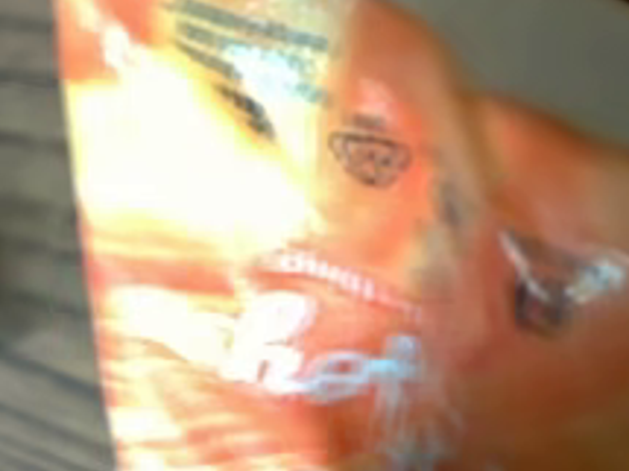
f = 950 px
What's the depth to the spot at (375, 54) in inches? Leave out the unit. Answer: 2.7
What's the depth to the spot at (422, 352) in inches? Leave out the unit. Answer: 2.8
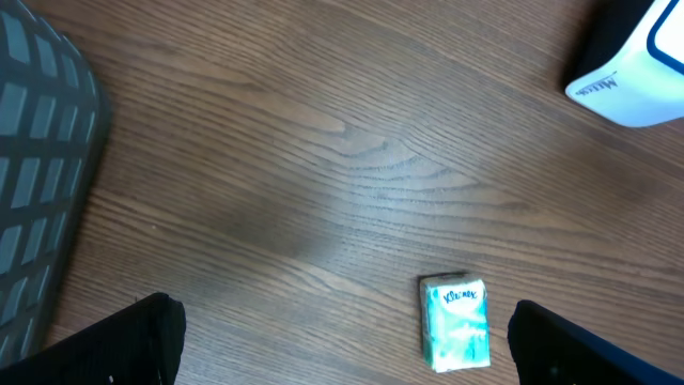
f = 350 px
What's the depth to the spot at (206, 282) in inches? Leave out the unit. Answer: 11.2
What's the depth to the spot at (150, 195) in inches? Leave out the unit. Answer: 10.8
